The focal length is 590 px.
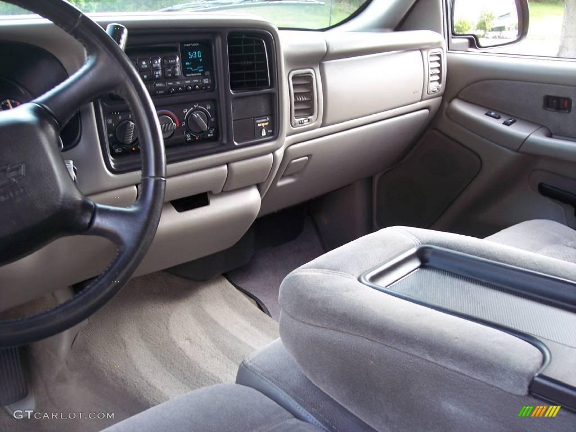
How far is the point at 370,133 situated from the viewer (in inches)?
78.1

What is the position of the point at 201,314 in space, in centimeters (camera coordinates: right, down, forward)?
(-29, 33, 200)

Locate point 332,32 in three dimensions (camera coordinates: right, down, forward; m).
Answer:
(0.16, -0.64, 2.06)

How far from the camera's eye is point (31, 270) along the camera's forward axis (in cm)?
125

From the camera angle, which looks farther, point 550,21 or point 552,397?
point 550,21

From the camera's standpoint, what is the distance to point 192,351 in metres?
1.83

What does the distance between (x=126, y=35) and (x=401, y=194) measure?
154cm

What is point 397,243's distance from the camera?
1.08 m

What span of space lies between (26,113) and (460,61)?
5.75ft

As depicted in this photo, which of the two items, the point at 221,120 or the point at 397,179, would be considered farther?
the point at 397,179

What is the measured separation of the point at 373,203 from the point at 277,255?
465 mm

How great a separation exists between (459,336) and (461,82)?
1.65 meters

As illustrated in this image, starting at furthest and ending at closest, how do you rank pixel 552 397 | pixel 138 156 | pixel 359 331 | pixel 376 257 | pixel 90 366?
1. pixel 90 366
2. pixel 138 156
3. pixel 376 257
4. pixel 359 331
5. pixel 552 397

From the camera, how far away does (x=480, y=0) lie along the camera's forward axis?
2254 mm

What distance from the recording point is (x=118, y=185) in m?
1.27

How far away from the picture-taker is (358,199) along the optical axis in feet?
7.91

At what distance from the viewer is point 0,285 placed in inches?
47.4

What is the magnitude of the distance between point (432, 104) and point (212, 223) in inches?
40.8

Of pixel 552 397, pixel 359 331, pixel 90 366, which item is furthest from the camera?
pixel 90 366

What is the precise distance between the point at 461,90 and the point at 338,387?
165 cm

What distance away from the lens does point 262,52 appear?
57.8 inches

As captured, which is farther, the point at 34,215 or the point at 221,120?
the point at 221,120

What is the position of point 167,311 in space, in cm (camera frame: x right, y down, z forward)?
(-40, 32, 196)
